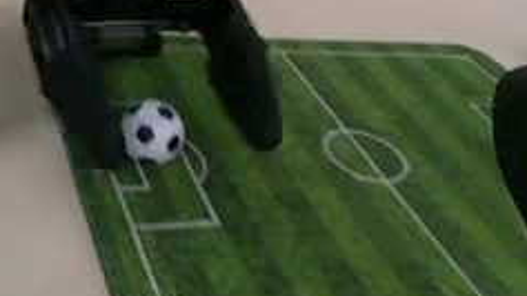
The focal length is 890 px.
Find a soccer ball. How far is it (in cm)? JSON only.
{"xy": [154, 130], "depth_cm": 30.9}
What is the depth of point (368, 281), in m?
0.272
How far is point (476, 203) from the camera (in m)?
0.322
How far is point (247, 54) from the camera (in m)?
0.343
